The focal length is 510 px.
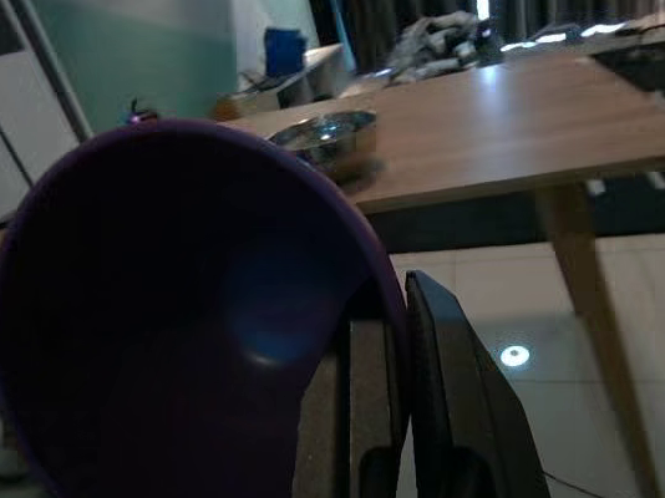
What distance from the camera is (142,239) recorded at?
12.0 centimetres

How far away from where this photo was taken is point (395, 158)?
70.6cm

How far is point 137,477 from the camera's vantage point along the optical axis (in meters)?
0.115

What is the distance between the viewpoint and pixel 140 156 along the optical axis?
92 millimetres

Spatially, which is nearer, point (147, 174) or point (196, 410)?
point (147, 174)

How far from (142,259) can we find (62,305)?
0.020 metres

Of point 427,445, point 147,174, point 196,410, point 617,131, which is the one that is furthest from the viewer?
point 617,131

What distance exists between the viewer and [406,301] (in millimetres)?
90

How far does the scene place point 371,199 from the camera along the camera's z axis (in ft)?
1.957

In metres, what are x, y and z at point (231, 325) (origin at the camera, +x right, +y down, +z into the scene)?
(-0.029, 0.022, 0.146)

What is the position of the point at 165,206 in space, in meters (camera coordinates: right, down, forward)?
(-0.038, -0.010, 0.113)

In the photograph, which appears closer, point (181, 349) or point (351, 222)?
point (351, 222)

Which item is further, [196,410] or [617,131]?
[617,131]

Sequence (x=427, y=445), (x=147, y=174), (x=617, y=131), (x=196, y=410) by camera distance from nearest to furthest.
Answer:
(x=427, y=445) → (x=147, y=174) → (x=196, y=410) → (x=617, y=131)

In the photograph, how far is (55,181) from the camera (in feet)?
0.299

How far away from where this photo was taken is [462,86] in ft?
3.099

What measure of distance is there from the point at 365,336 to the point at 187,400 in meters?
0.075

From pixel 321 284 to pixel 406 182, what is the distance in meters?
0.501

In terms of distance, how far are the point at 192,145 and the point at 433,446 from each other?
0.064 metres

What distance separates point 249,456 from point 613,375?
0.749 m

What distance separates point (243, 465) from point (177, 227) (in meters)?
0.061

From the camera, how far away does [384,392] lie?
0.071m

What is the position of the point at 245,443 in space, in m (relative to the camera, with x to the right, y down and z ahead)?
(-0.022, 0.050, 0.132)
